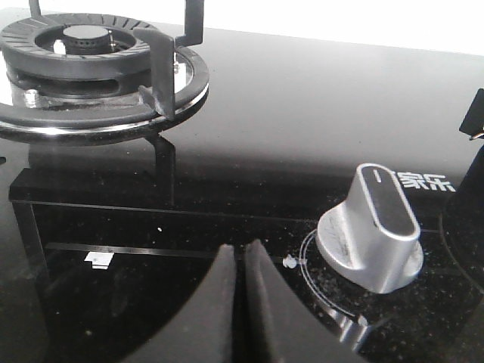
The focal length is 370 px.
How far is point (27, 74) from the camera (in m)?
0.262
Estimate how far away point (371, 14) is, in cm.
56.0
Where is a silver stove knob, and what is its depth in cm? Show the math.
Position in the image: (367, 237)
Opposite edges: (345, 278), (404, 196)
Apparent size = √((404 − 345)² + (278 − 196)²) = 101 px
Actual size ≈ 4.1 cm
Depth = focal length × actual size ÷ apparent size = 370 × 4.1 ÷ 101 = 15.0 cm
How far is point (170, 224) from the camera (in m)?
0.186
